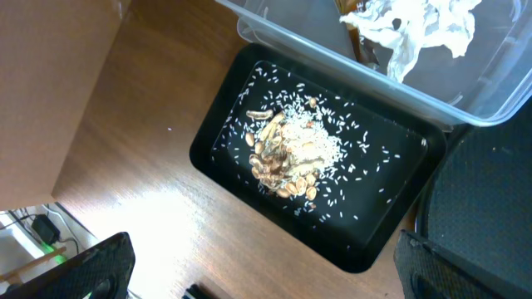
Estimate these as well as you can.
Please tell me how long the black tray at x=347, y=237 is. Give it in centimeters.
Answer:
Somewhere around 28.0 cm.
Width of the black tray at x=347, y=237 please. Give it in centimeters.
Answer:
It measures about 20.0 cm.
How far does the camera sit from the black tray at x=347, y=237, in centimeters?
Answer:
Around 34.1 cm.
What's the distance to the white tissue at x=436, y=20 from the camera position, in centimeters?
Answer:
Roughly 27.9 cm.
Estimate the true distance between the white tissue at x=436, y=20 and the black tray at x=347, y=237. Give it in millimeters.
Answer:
266 mm
